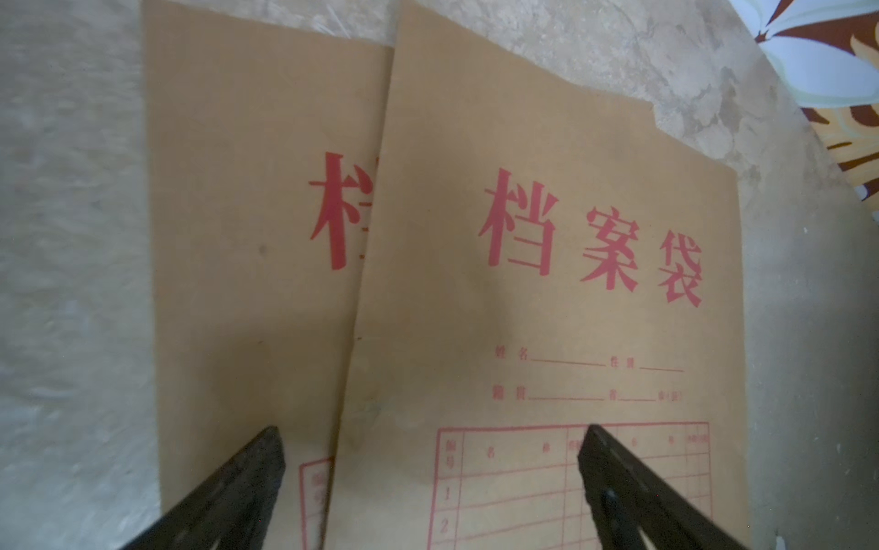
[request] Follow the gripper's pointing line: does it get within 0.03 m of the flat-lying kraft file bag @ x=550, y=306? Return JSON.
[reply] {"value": false}
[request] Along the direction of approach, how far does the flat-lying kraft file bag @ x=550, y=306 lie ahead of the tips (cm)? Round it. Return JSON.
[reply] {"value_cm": 6}
